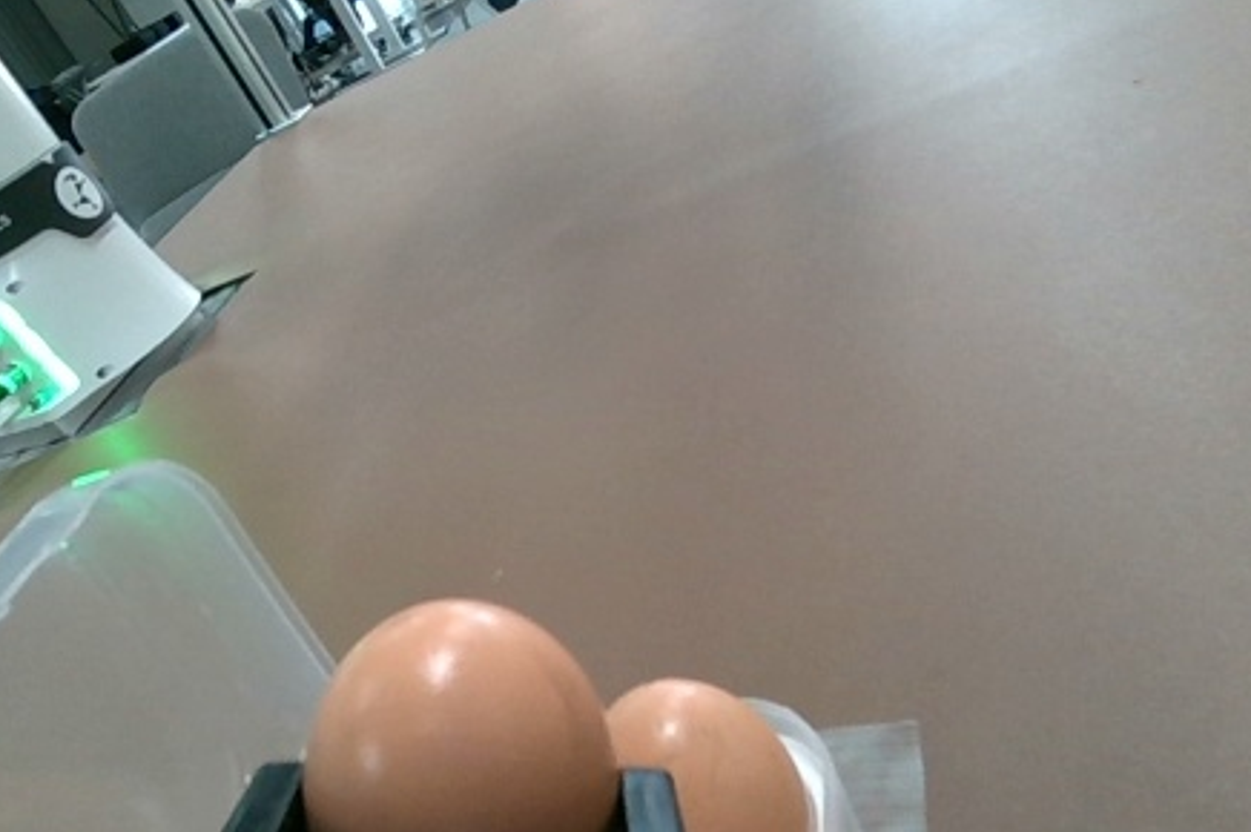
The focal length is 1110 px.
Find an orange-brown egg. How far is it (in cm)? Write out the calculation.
Position in the image: (463, 778)
Endpoints: (305, 787), (615, 787)
Size in pixels = 615 − 305 = 310 px
Real size ≈ 4.0 cm
Distance = focal length × real size / size in pixels = 1110 × 4.0 / 310 = 14.3 cm
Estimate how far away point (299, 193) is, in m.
0.98
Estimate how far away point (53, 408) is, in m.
0.72
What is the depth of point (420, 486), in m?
0.44
